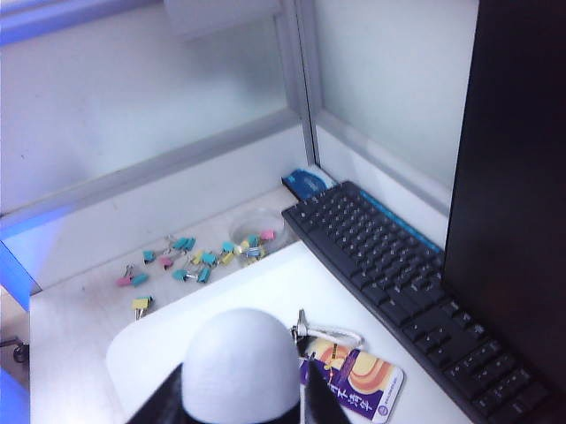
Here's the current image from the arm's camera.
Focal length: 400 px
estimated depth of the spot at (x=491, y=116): 0.31 metres.
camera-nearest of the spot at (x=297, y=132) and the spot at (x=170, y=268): The spot at (x=170, y=268).
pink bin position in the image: No pink bin visible.
